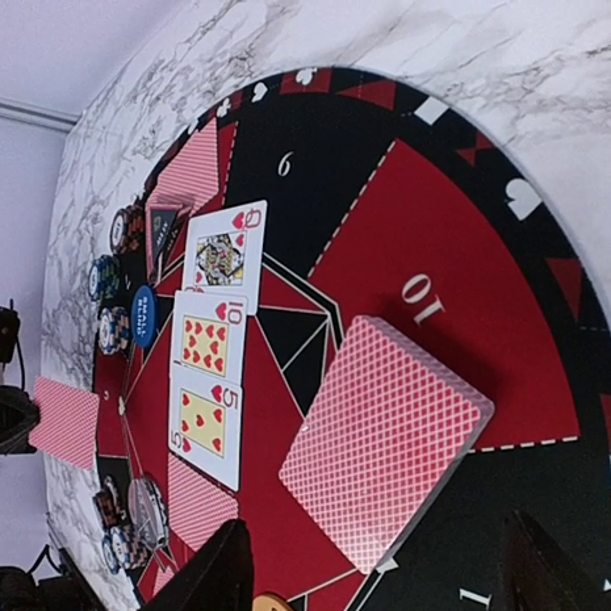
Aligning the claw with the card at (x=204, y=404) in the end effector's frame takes 104 millimeters to the left and 78 millimeters down.
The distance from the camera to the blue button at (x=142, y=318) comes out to 323 millimeters.
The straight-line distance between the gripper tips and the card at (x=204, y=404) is 200 millimeters.
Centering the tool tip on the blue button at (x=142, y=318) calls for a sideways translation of 179 millimeters to the left.
